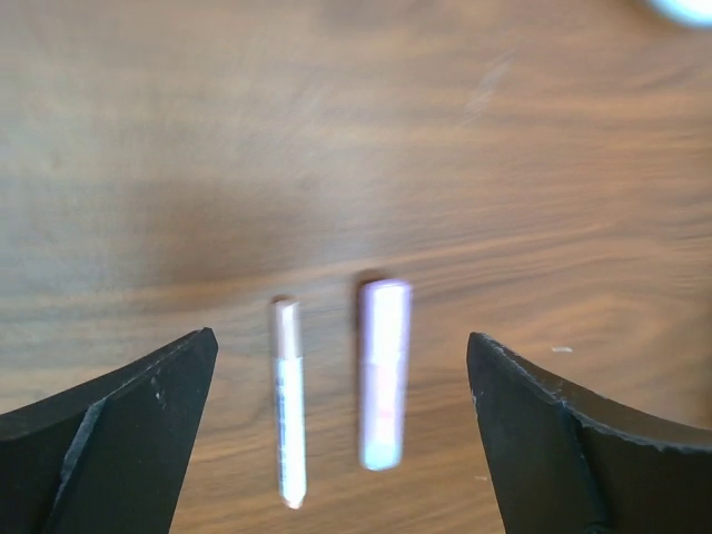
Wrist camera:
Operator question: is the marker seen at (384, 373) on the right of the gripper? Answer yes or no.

Yes

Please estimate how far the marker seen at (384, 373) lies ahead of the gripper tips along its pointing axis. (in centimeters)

Around 4.0 cm

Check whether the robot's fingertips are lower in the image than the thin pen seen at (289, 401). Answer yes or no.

No

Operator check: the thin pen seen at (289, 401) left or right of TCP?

Left

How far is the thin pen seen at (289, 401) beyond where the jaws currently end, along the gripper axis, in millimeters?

Around 26 mm

